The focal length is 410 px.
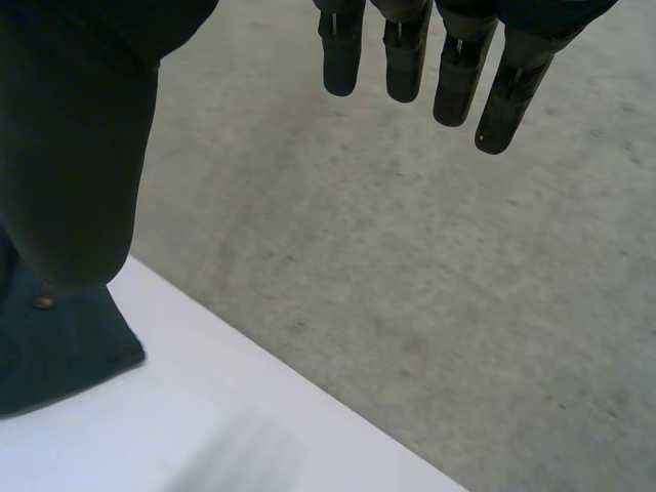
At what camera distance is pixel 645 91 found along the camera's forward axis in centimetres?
60.2

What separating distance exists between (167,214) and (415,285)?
1.550ft

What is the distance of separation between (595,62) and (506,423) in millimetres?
592

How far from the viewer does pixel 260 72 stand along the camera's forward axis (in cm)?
71.3

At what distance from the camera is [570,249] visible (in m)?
0.634

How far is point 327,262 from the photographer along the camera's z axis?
70.8 cm

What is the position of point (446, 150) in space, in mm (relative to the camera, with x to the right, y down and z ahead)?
(200, -152, 662)

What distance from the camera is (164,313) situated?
2.137ft

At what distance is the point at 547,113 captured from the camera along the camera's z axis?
2.065 ft

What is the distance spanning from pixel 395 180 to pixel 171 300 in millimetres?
436

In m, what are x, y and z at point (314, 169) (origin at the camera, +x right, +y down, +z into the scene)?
(-0.018, -0.127, 0.704)

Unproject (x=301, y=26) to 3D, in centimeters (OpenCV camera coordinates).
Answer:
(-3.9, -37.5, 69.5)

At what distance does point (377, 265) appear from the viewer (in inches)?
27.27

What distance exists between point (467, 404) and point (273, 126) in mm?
584

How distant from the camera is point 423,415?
27.26 inches

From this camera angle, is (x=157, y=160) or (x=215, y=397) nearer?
(x=215, y=397)

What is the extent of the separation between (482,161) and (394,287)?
0.825ft

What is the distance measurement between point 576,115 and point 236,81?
566 mm

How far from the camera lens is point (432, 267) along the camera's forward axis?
0.676 meters
